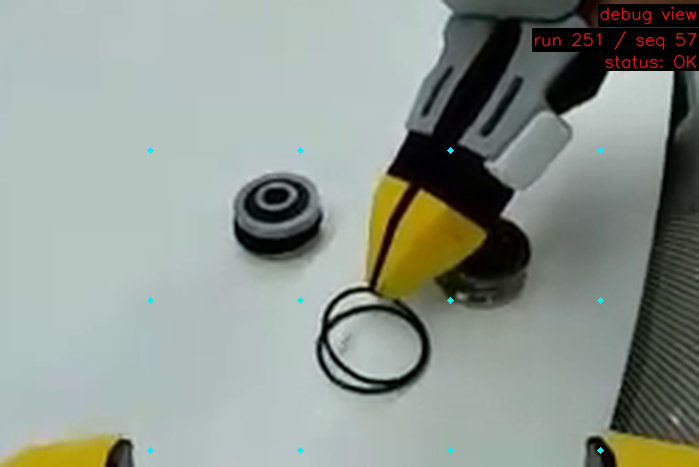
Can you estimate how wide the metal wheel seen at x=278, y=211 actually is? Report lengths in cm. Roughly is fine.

roughly 4 cm

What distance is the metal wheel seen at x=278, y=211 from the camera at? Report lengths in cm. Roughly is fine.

roughly 27 cm

